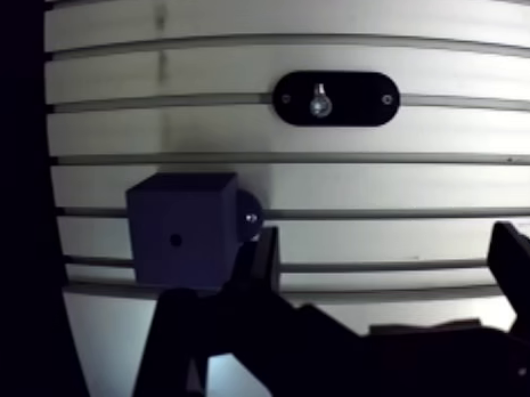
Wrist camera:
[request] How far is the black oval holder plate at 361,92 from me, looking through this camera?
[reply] 35.1 cm.
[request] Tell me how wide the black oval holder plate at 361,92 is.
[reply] 4.4 cm.
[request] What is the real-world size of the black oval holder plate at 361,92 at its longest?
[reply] 10.4 cm.
